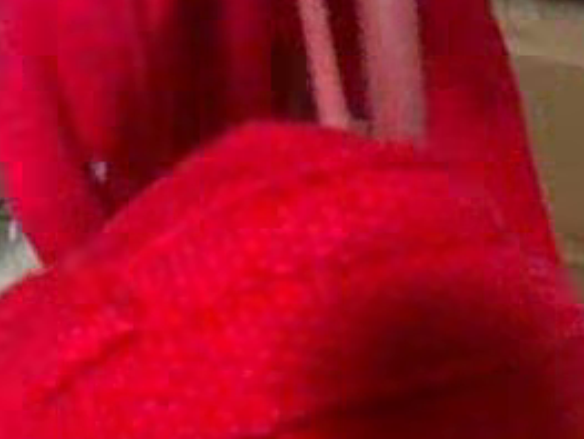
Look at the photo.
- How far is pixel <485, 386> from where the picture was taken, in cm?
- roughly 5.6 centimetres
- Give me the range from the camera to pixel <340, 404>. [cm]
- roughly 5.3 centimetres
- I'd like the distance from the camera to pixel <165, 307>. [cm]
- roughly 5.4 centimetres
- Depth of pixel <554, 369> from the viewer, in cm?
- roughly 5.8 centimetres
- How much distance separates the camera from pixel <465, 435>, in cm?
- roughly 5.5 centimetres
